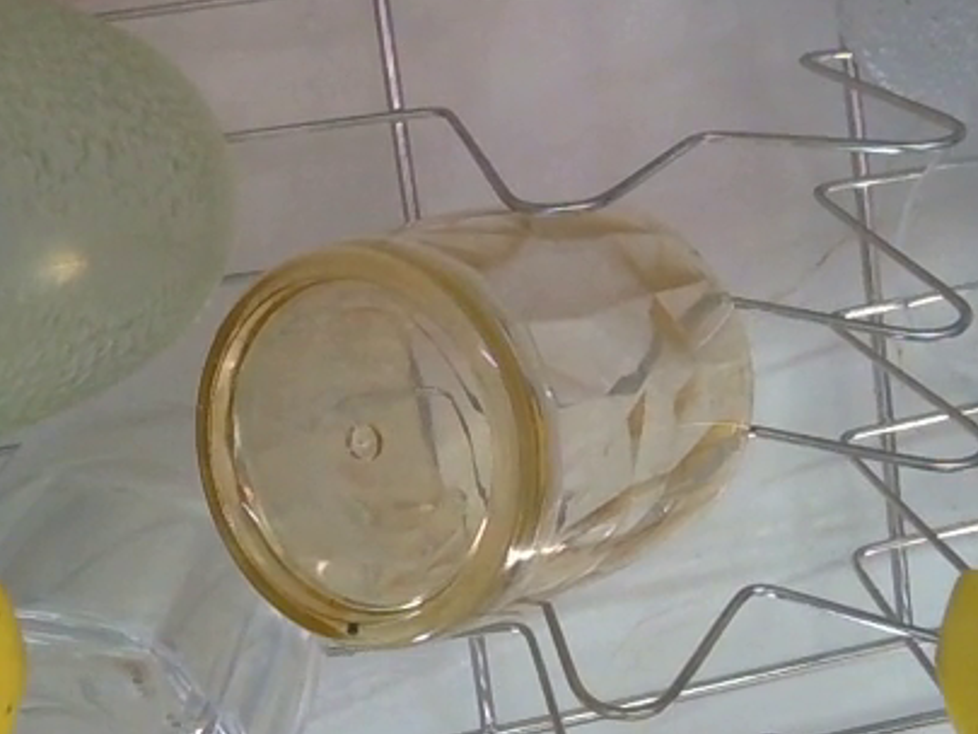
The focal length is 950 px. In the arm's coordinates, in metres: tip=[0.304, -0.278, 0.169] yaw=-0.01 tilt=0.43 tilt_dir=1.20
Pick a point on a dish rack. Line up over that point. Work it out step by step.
Dish rack: pixel (387, 51)
Spot straight below the gripper: (437, 517)
Error right in the picture ≈ 0.002 m
Error up in the picture ≈ 0.081 m
Picture right, in the arm's axes = (cos(yaw), sin(yaw)) = (cos(-0.01), sin(-0.01)) = (1.000, -0.010)
Picture up, in the arm's axes = (-sin(yaw), cos(yaw)) = (0.010, 1.000)
Move = error right * picture right + error up * picture up = 0.002 * (1.000, -0.010) + 0.081 * (0.010, 1.000) = (0.003, 0.081) m
New position = tip + move = (0.304, -0.278) + (0.003, 0.081) = (0.307, -0.197) m
Distance to move = sqrt(0.003^2 + 0.081^2) = 0.081 m
Already lined up (within 0.02 m)? 0.081 >= 0.02, so no
